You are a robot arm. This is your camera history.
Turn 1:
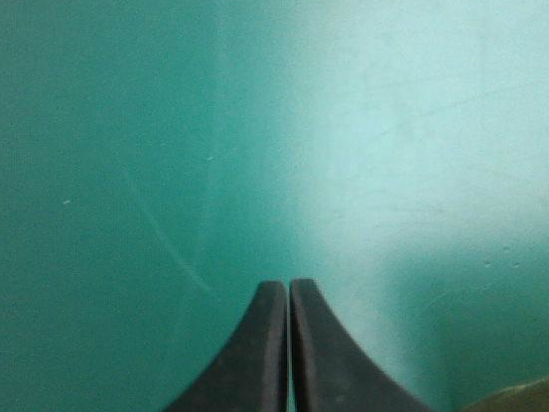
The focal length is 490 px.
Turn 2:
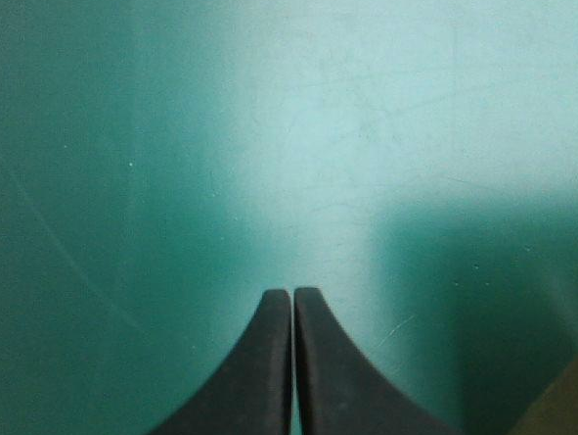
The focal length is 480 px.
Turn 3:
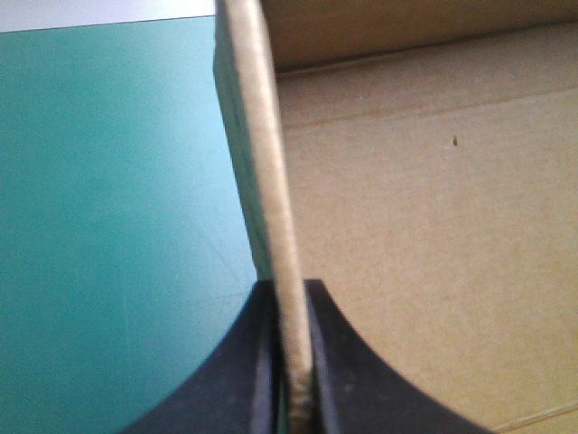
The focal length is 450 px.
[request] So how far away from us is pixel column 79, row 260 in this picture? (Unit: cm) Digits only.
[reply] 35.8
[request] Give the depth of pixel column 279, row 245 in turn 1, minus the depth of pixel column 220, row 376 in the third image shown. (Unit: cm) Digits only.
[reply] 21.2
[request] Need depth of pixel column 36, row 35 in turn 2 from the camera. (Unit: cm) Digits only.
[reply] 21.3
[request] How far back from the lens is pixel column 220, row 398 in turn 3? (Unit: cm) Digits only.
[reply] 6.8
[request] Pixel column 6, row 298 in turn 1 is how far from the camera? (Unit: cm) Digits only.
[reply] 28.5
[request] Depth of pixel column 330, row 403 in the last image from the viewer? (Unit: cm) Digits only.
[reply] 6.5
